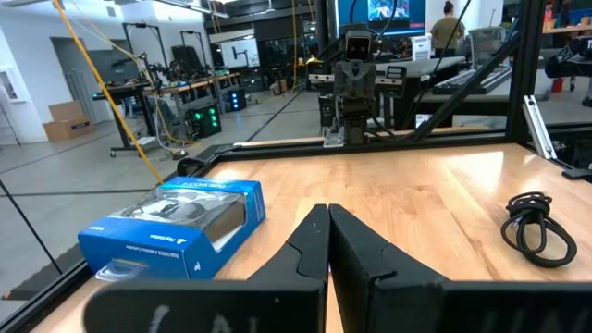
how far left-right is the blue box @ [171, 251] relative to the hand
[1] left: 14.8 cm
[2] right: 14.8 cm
1
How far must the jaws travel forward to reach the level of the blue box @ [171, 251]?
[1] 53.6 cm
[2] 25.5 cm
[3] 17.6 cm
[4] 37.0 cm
3
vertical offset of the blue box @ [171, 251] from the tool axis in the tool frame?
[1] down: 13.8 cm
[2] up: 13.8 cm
1
